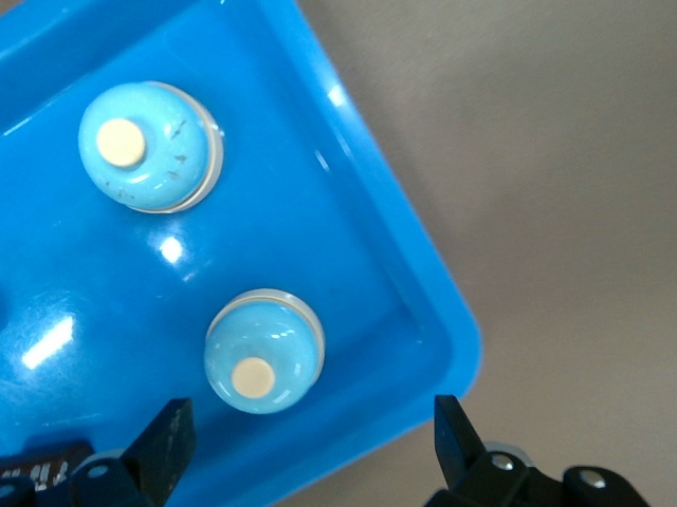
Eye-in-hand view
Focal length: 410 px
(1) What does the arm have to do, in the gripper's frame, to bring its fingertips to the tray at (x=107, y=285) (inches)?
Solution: left 4.6, then up 1.4, then forward 2.6
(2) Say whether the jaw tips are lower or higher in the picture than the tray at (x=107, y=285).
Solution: lower
